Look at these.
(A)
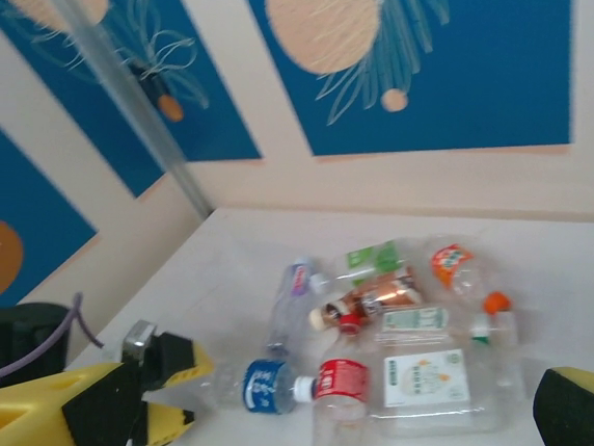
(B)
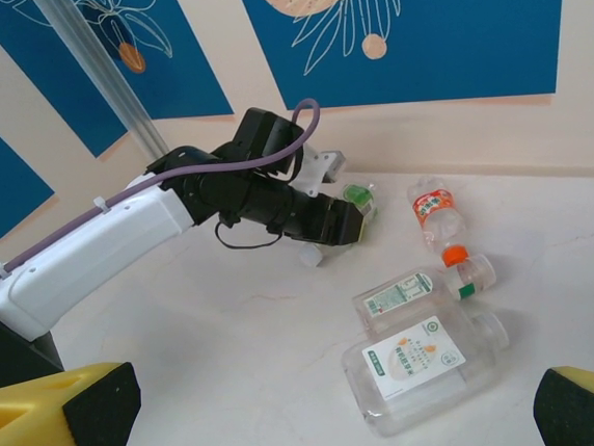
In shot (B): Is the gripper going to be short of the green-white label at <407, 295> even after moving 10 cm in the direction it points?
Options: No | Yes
Yes
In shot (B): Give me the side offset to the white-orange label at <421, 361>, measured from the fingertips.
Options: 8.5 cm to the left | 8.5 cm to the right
8.5 cm to the right
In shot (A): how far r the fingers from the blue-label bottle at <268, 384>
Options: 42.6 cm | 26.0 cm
42.6 cm
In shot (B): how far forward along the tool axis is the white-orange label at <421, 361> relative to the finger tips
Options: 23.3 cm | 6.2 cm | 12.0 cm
23.3 cm
